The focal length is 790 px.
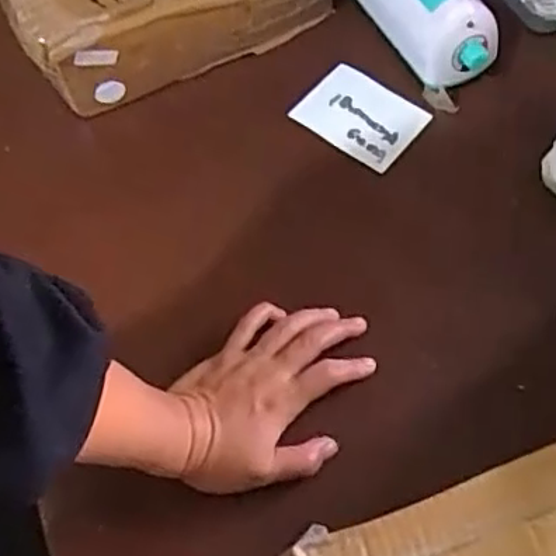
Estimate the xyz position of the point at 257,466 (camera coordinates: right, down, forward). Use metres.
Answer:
(-0.010, 0.117, 0.530)

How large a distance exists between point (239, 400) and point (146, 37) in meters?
0.302

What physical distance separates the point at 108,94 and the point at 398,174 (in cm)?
25.5

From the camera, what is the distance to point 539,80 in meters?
0.658

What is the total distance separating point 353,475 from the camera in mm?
580

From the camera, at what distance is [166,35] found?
25.97 inches

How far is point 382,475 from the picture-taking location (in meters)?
0.578

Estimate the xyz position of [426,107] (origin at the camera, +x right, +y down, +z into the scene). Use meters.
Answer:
(0.129, -0.149, 0.669)

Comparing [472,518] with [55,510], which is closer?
[472,518]

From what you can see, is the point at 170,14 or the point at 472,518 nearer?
the point at 472,518

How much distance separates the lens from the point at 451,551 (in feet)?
1.438

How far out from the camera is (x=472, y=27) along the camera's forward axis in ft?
2.008

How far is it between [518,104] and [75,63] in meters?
0.367

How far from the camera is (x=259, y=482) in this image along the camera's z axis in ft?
1.752

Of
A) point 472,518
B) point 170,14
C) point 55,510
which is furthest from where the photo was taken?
point 170,14

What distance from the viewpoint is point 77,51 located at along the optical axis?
0.637 meters

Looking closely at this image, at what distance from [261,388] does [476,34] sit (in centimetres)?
32.8

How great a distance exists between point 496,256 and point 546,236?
4.3 cm

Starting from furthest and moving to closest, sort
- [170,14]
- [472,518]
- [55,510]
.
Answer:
[170,14] > [55,510] > [472,518]

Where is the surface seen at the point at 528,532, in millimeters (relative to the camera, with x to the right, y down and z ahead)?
(137, 137, 435)

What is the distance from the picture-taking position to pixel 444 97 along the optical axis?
2.169 ft

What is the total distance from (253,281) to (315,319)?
4.12 inches
